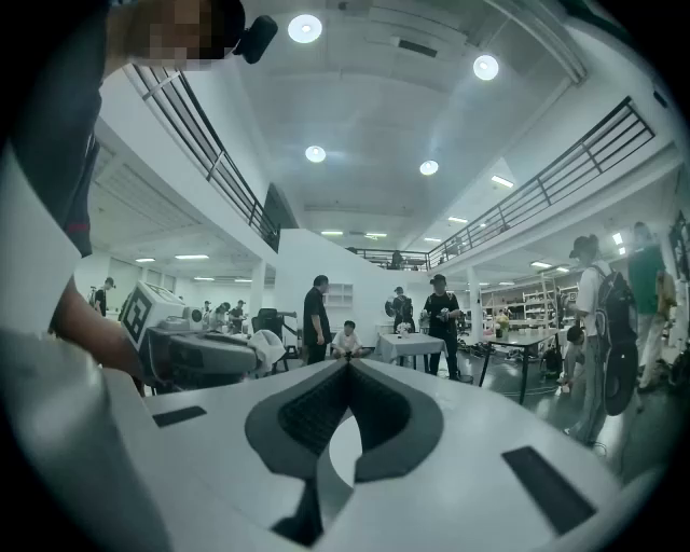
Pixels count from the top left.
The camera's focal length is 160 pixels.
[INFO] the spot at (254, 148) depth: 3.56 meters
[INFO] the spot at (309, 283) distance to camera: 5.00 meters
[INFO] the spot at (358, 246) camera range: 9.54 meters
